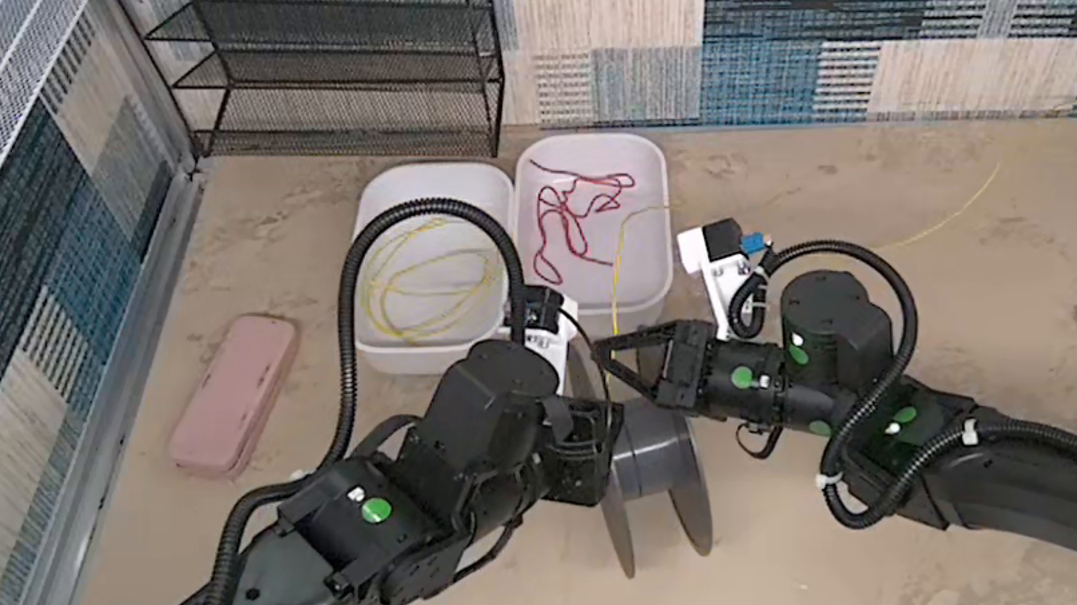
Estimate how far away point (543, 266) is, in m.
1.096
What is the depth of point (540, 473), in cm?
65.1
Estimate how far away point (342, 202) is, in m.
1.178
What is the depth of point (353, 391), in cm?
62.8
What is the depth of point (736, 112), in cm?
127.4
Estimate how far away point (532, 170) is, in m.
1.119
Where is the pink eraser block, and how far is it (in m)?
(222, 422), 0.955 m
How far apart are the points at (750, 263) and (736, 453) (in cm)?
14.0
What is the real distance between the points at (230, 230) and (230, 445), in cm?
29.8
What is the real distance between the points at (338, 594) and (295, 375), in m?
0.551
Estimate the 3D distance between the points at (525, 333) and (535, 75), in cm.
59.7
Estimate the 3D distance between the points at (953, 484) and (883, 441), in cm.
5.4
